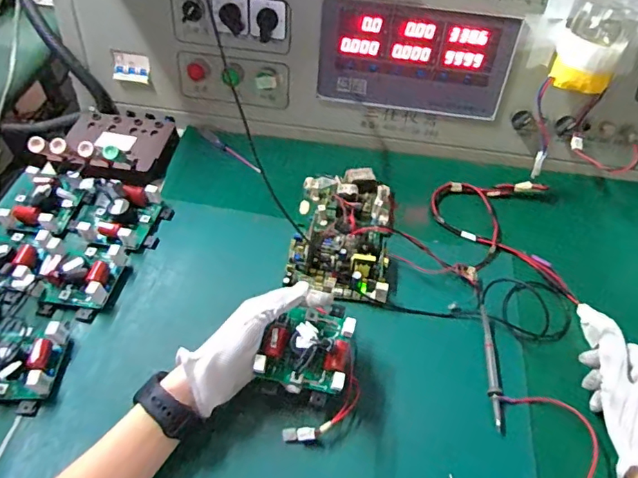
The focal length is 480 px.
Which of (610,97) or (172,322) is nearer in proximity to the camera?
(172,322)

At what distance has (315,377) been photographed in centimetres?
46.5

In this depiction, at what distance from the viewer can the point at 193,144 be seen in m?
0.719

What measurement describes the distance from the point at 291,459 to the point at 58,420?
9.10 inches

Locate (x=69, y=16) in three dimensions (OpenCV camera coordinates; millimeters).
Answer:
(-355, -317, 700)

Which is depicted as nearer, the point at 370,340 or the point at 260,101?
the point at 370,340

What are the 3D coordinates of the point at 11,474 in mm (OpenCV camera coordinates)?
(-278, 213, 446)

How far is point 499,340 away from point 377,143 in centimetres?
34.2

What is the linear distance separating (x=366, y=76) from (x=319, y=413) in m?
0.452

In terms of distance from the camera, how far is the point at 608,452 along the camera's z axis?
0.448 m

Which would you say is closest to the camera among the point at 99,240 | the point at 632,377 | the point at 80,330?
the point at 632,377

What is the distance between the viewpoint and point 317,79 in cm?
68.5

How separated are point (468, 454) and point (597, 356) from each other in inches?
6.68

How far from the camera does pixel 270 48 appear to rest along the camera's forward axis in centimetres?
65.9

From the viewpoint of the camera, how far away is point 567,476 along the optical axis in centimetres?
44.6

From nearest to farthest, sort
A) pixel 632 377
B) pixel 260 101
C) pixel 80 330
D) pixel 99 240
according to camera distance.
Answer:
1. pixel 632 377
2. pixel 80 330
3. pixel 99 240
4. pixel 260 101

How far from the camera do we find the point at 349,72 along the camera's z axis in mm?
672

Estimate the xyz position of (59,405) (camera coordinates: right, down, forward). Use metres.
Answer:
(-0.259, 0.167, 0.491)

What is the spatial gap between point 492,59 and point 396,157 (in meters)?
0.191

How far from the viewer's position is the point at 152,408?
42.0cm

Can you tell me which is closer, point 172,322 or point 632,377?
point 632,377

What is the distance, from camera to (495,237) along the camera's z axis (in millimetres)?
630

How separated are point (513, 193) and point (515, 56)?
185mm
